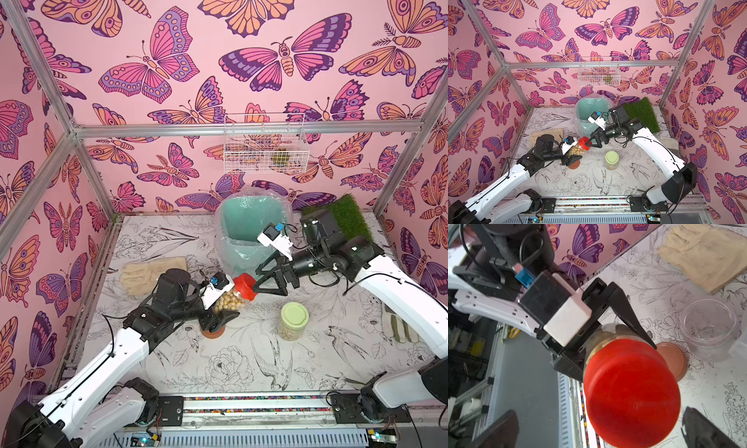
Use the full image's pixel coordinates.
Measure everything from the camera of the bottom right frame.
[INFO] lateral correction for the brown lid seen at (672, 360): 15.2 cm right
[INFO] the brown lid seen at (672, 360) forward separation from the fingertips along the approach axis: 22.7 cm
